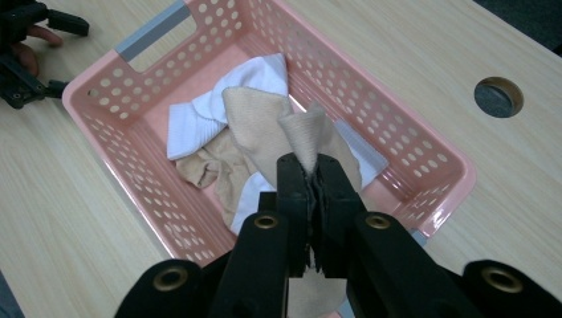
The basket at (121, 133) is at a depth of 31.0 centimetres.
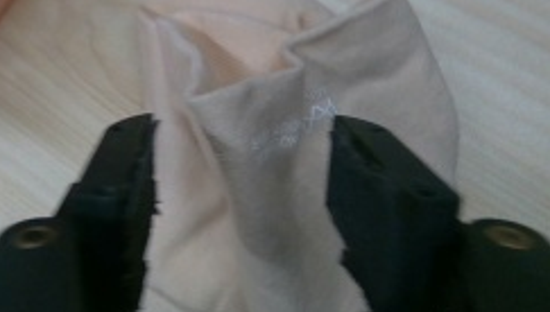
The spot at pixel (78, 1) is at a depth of 17.6 centimetres.
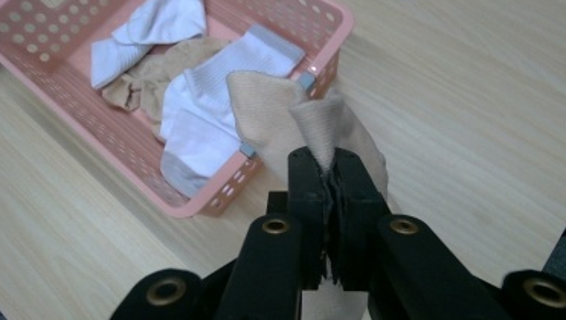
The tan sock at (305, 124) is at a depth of 11.7 centimetres.
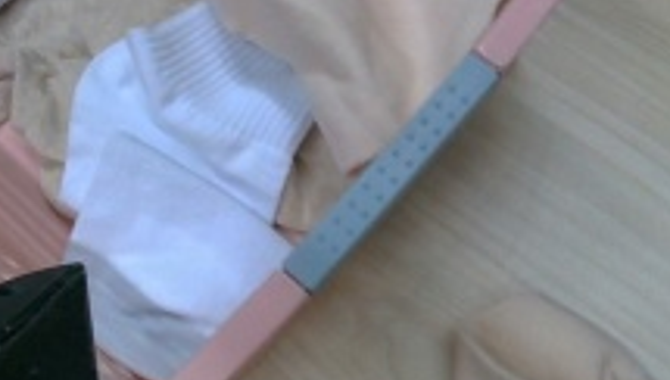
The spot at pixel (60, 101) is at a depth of 27.4 centimetres.
